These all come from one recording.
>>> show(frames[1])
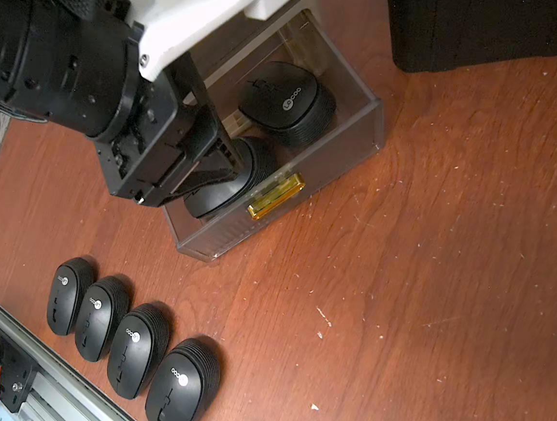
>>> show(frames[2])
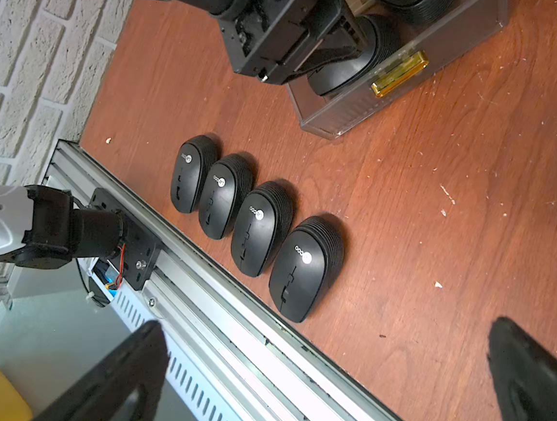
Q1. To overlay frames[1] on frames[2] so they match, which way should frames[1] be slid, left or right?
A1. right

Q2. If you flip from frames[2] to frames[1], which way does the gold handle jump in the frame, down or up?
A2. down

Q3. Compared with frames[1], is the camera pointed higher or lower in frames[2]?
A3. lower

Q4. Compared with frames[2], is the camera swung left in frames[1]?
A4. no

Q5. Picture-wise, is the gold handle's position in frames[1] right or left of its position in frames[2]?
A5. left

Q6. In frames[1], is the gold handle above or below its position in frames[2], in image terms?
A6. below

